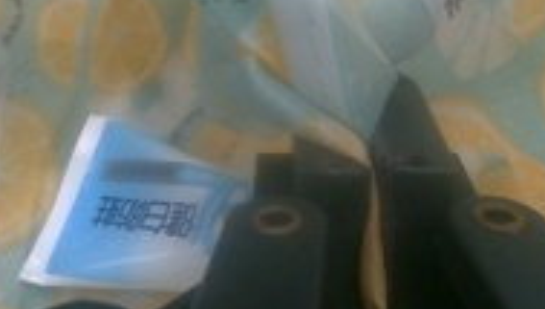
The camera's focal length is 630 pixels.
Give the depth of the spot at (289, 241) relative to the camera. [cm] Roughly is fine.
7 centimeters
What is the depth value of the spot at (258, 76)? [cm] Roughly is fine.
10 centimeters
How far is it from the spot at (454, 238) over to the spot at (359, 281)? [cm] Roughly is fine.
2 centimeters
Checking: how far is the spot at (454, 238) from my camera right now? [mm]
71 millimeters
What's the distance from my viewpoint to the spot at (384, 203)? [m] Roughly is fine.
0.08 meters
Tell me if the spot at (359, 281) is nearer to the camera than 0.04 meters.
Nope
